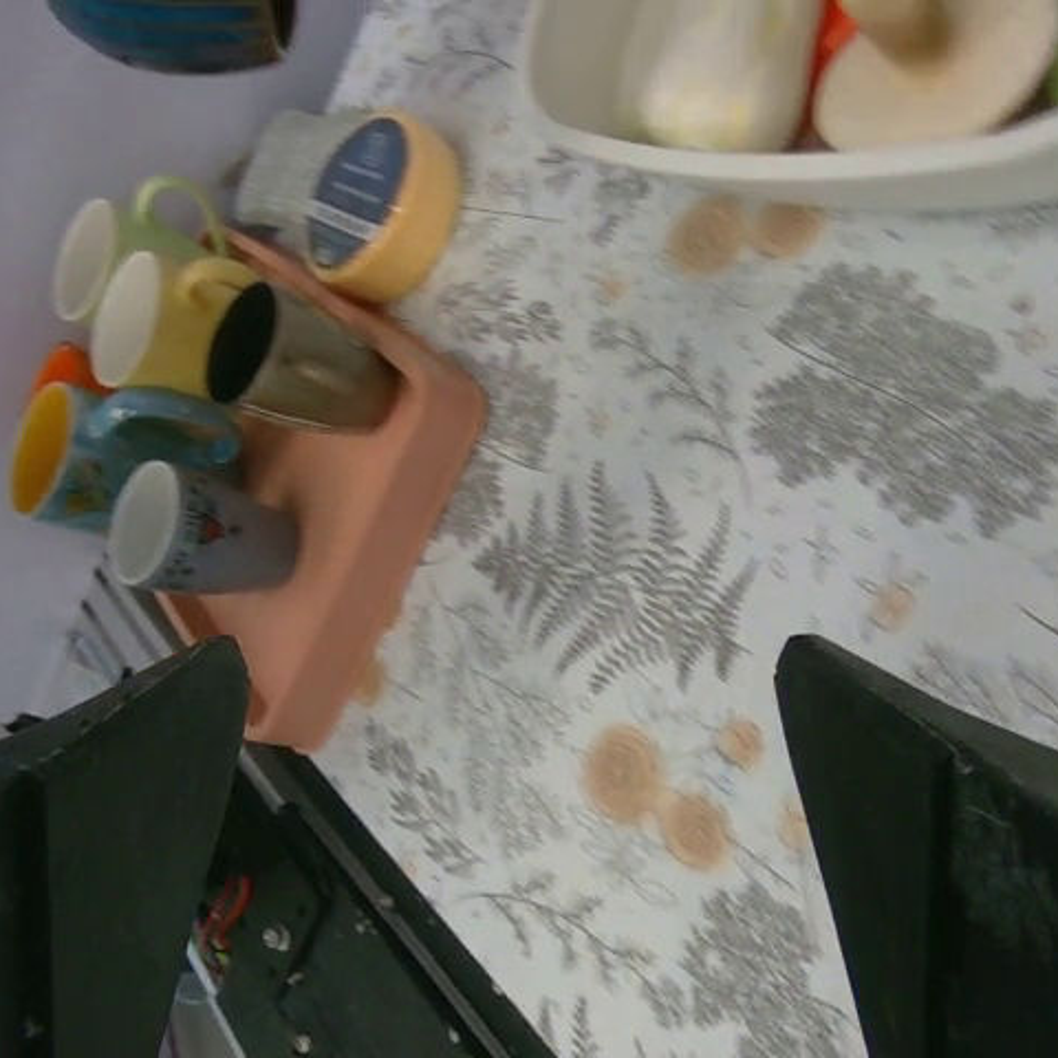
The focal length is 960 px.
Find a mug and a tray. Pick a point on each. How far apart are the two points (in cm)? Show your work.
Mug: at (199, 538), depth ≈ 49.2 cm
Tray: at (360, 486), depth ≈ 53.4 cm
Gap in the image plane ≈ 8.2 cm
Depth gap = 53.4 − 49.2 = 4.2 cm
Total distance = √(gap in the image plane² + depth gap²) = √(8.2² + 4.2²) = 9.2 cm
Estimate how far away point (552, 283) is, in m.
0.486
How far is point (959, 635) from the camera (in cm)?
31.9
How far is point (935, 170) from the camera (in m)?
0.274
